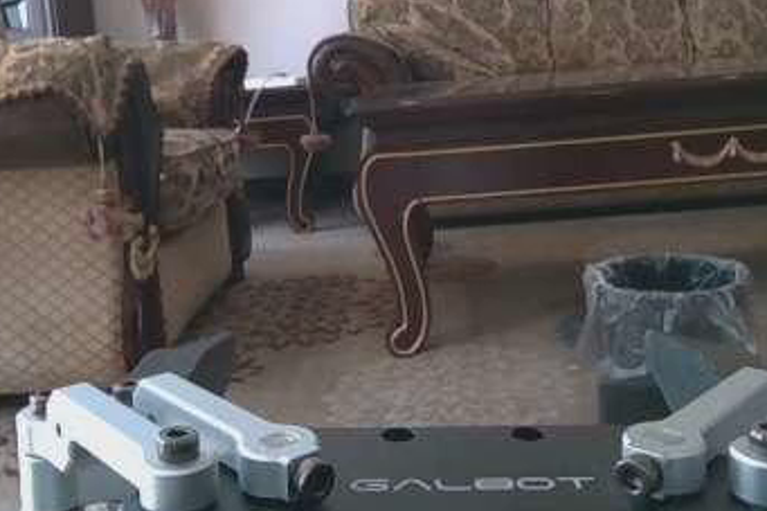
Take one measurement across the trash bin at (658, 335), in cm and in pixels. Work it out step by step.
True span ≈ 22.9 cm
Edges: (576, 343), (748, 328)
Span in the image = √((748 - 576)² + (343 - 328)²) = 173 px
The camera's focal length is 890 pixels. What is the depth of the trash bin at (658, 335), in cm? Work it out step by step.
Distance = focal length · true span / span in the image = 890 · 22.9 / 173 = 117.8 cm
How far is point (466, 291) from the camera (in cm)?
217.6
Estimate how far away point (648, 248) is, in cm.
247.0
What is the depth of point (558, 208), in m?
2.845
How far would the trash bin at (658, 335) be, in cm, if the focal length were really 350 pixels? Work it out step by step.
Distance = focal length · true span / span in the image = 350 · 22.9 / 173 = 46.3 cm
